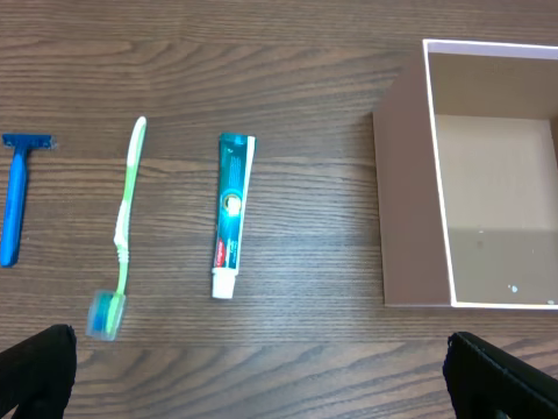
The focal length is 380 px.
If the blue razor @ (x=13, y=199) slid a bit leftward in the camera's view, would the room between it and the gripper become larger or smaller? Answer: Larger.
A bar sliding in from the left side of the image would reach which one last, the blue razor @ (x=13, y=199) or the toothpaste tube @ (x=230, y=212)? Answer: The toothpaste tube.
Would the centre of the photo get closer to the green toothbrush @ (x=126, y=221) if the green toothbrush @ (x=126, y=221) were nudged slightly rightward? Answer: Yes.
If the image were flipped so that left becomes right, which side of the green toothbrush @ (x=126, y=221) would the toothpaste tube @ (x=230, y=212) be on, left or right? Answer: Left.
